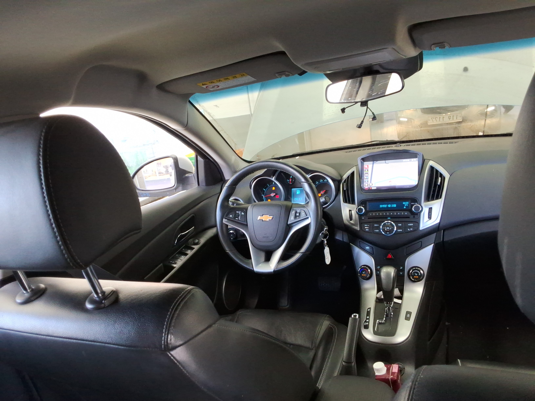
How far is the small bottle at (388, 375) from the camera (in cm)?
118.5
